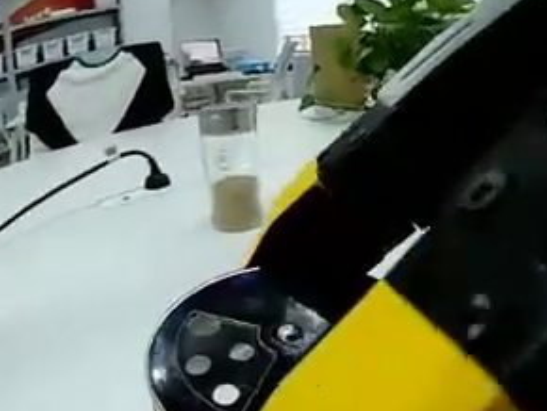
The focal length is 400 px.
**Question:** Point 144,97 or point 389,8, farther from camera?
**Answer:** The more distant is point 144,97.

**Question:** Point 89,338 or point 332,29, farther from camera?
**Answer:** The more distant is point 332,29.

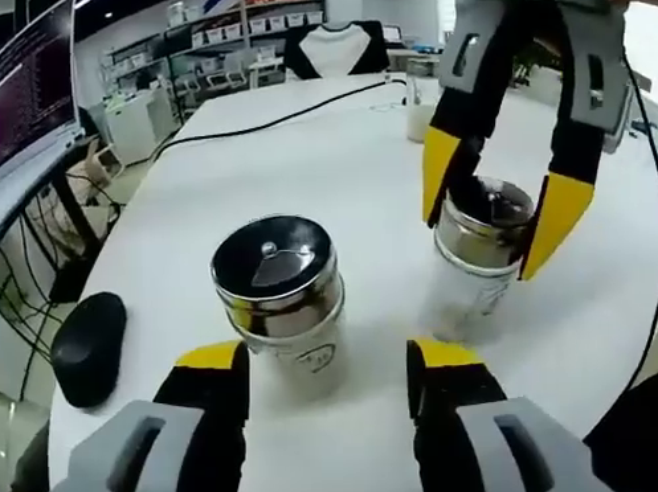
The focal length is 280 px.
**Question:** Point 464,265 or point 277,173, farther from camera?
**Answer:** The more distant is point 277,173.

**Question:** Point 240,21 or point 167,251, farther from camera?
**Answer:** The more distant is point 240,21.

